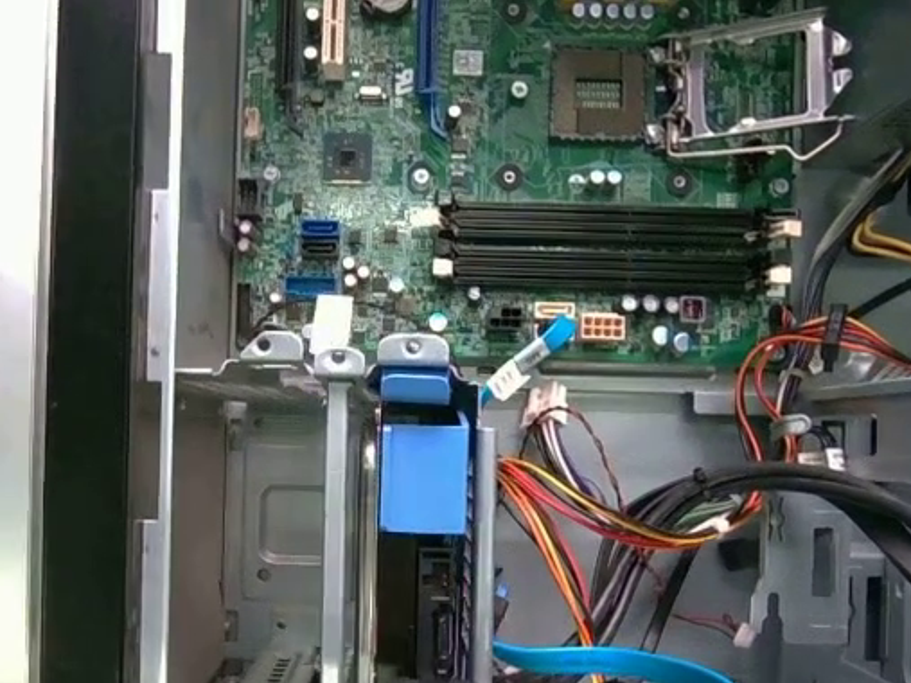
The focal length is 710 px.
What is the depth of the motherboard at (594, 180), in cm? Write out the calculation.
Physical size ≈ 24.2 cm
Edge pixels: (239, 180), (793, 180)
Apparent size = 793 − 239 = 554 px
Distance from the camera = focal length × physical size ÷ apparent size = 710 × 24.2 ÷ 554 = 31.0 cm
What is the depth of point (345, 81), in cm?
31.3
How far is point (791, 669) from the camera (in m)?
0.304
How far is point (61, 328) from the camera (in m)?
0.158
